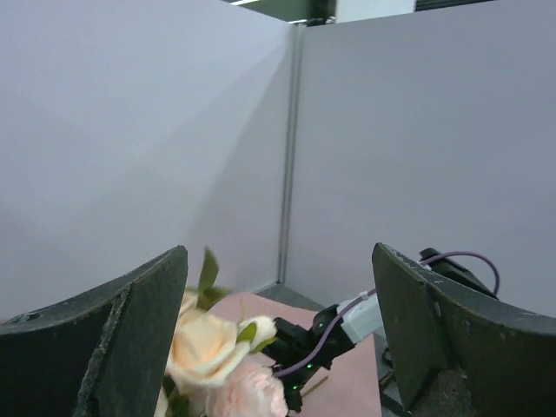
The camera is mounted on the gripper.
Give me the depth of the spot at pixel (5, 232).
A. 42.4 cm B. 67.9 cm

B

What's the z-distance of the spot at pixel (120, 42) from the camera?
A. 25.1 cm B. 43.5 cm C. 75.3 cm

C

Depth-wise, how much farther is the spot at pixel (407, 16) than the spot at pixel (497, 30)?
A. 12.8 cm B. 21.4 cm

A

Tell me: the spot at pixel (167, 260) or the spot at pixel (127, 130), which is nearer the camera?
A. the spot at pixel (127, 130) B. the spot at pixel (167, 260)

B

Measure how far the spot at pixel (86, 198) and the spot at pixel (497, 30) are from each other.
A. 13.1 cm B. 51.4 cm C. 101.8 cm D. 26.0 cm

C

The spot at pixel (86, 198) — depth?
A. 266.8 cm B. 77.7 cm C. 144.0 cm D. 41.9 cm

B

